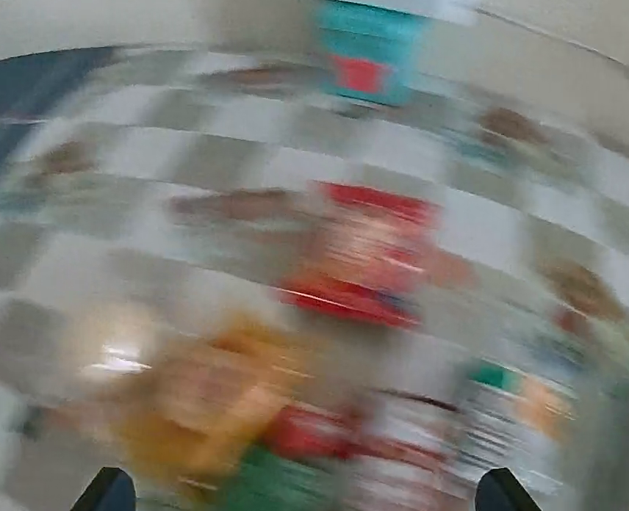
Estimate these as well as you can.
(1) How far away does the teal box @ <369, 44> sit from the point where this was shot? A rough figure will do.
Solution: approx. 33 cm
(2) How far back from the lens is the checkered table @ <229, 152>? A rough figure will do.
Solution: approx. 35 cm
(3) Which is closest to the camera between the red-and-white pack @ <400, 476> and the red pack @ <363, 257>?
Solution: the red-and-white pack
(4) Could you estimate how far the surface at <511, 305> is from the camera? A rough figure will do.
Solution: approx. 26 cm
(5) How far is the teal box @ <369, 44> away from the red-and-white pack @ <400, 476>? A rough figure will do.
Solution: approx. 30 cm
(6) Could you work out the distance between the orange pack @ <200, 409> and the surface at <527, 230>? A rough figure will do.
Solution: approx. 25 cm
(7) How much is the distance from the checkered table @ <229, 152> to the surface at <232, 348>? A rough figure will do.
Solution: approx. 19 cm
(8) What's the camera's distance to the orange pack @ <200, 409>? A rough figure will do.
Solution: approx. 19 cm
